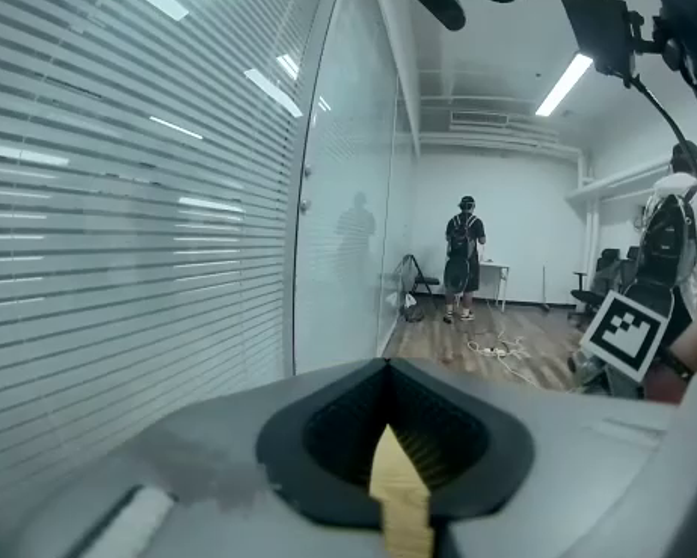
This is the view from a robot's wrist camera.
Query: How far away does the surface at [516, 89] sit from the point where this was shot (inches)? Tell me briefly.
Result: From where the picture was taken, the surface at [516, 89] is about 89.3in away.
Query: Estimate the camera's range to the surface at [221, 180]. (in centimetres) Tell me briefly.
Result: In camera coordinates, the surface at [221, 180] has a depth of 35.9cm.
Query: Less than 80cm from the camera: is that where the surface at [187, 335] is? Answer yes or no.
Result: yes
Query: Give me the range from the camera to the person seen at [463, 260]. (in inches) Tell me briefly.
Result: From the viewpoint of this photo, the person seen at [463, 260] is 108.0in away.
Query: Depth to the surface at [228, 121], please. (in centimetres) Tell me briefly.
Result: The surface at [228, 121] appears at a camera distance of 33.0cm.
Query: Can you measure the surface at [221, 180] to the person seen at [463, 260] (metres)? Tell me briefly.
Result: From the surface at [221, 180] to the person seen at [463, 260] it is 2.952m.
